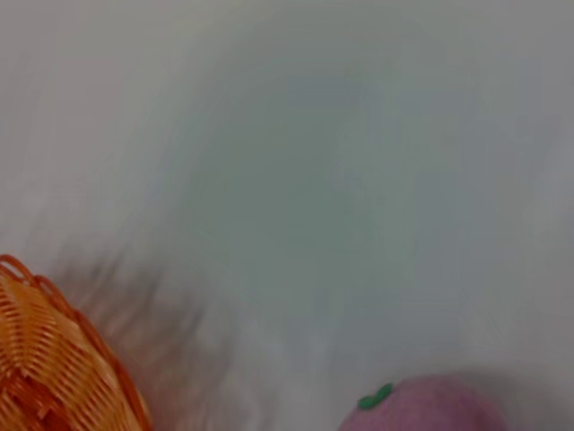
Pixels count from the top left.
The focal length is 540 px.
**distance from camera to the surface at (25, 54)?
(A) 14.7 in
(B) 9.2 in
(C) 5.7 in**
A

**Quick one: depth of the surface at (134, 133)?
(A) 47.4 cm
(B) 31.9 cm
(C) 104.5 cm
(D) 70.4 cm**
B

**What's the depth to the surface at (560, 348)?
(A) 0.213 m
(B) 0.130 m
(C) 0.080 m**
A

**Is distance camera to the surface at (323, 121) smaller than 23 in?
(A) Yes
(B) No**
A

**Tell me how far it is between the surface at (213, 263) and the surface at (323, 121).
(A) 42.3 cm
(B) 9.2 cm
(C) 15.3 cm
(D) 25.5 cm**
B

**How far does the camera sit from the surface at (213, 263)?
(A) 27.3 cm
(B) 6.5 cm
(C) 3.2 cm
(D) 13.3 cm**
A

